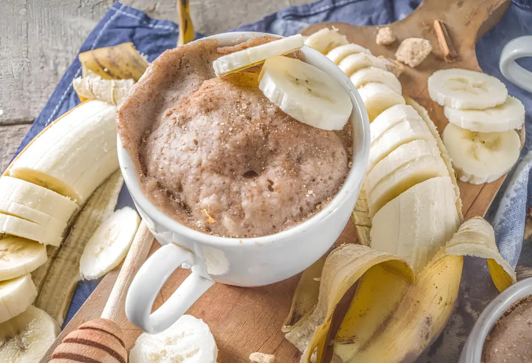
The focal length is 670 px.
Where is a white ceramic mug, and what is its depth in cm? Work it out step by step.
Pixel: (237, 251)
Opposite edges: (127, 314), (367, 132)
Size in the image = √((367 − 127)² + (314 − 132)²) = 301 px
Actual size ≈ 9.9 cm
Distance from the camera = focal length × actual size / size in the image = 670 × 9.9 / 301 = 22.0 cm
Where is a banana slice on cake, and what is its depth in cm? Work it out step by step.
Pixel: (305, 92)
Opposite edges: (263, 68), (348, 118)
Size in the image = √((348 − 263)² + (118 − 68)²) = 99 px
Actual size ≈ 3.3 cm
Distance from the camera = focal length × actual size / size in the image = 670 × 3.3 / 99 = 22.3 cm
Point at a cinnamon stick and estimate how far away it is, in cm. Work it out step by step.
Pixel: (445, 42)
Opposite edges: (436, 20), (452, 61)
Size in the image = √((452 − 436)² + (61 − 20)²) = 44 px
Actual size ≈ 2.2 cm
Distance from the camera = focal length × actual size / size in the image = 670 × 2.2 / 44 = 33.5 cm
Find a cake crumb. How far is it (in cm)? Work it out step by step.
Pixel: (413, 51)
Opposite edges: (395, 57), (430, 44)
Size in the image = √((430 − 395)² + (57 − 44)²) = 37 px
Actual size ≈ 1.8 cm
Distance from the camera = focal length × actual size / size in the image = 670 × 1.8 / 37 = 32.6 cm
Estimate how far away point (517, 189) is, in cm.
30.4
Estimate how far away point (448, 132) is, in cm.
30.5
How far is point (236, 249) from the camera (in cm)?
21.1
